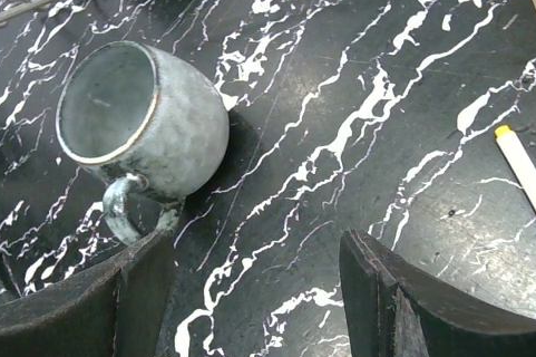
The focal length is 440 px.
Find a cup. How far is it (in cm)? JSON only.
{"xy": [132, 84], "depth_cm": 28.8}
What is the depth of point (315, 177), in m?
0.286
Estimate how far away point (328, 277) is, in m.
0.267
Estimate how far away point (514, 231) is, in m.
0.231
